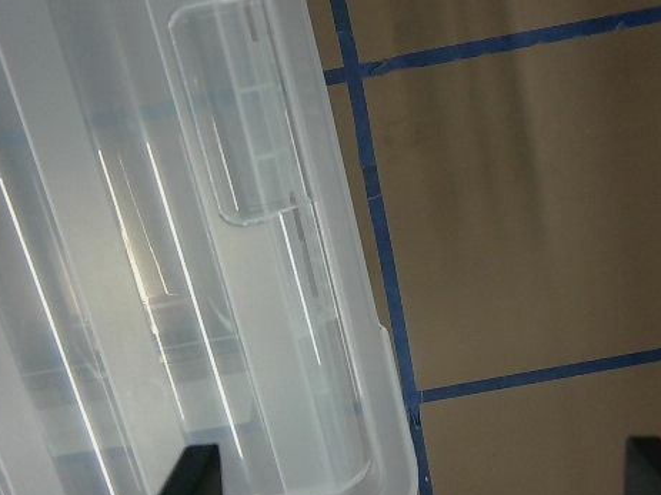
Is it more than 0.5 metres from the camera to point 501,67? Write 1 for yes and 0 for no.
0
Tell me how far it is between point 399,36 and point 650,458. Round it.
approx. 0.34 metres
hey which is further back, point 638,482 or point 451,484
point 451,484
